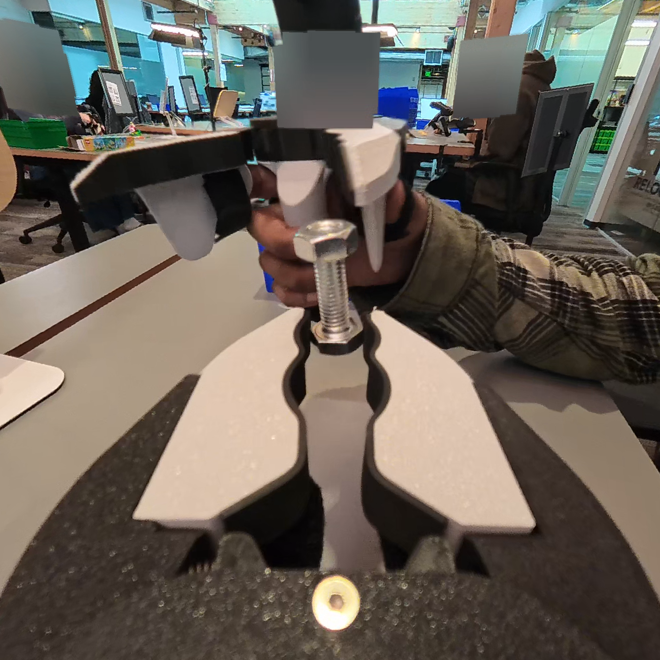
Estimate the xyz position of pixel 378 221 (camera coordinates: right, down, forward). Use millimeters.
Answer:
(21, -46, 160)

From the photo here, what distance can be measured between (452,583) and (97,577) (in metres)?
0.05

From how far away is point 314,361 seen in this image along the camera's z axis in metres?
0.39

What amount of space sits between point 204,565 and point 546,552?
0.06 meters

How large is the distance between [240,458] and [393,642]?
40 millimetres

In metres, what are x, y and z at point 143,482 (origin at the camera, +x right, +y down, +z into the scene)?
(-0.033, 0.027, 0.068)

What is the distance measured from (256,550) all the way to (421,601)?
0.03 m

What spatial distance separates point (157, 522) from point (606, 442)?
1.165 ft

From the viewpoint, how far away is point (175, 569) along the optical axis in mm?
56

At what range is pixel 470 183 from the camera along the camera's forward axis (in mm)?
1872

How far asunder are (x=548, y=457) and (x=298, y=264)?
0.590ft

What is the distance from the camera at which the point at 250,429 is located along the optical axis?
0.08 meters

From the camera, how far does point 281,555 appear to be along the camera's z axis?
0.22 meters

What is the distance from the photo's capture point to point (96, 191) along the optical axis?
164 mm

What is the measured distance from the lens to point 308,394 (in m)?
0.35

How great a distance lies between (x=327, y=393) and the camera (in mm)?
349

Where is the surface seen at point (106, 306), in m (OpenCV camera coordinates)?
(-0.282, -0.030, 0.490)

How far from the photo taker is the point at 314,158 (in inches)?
8.27
